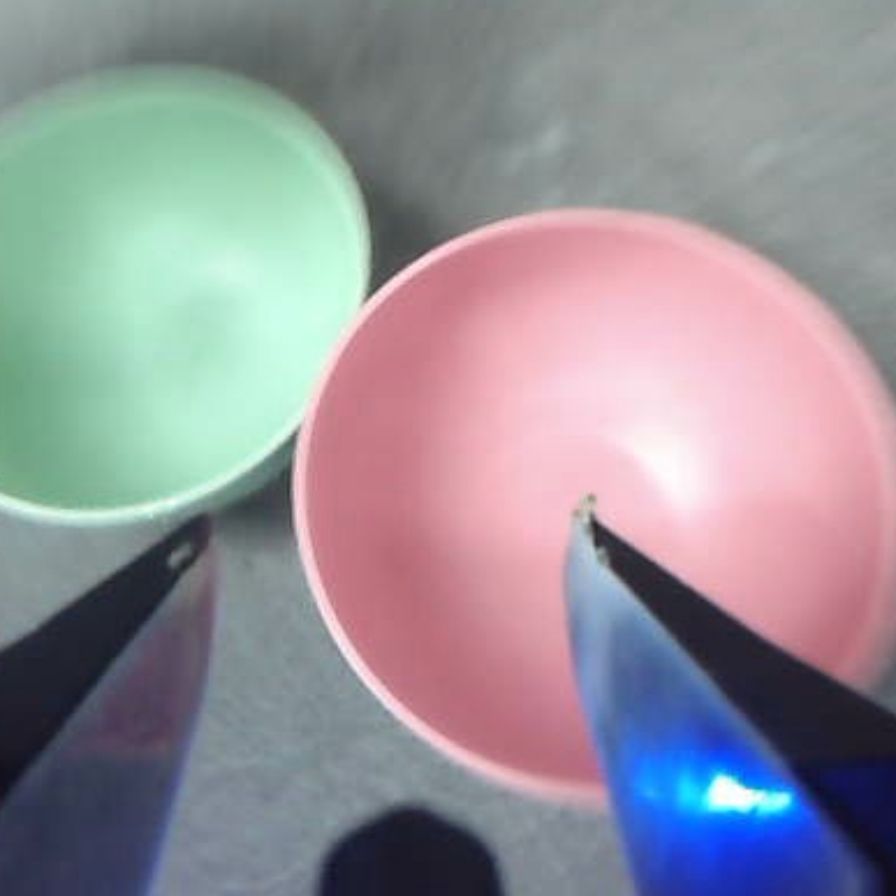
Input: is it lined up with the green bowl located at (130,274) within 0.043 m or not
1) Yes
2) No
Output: 2
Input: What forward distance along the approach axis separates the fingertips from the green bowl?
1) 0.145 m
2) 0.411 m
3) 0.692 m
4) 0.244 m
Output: 4
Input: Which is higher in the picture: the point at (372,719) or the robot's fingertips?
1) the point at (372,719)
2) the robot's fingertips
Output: 2
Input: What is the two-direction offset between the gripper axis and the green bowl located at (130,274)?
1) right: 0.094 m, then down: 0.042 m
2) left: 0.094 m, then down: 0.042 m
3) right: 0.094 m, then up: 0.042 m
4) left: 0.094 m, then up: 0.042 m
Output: 2
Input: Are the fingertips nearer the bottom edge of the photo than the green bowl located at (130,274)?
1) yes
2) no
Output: 1
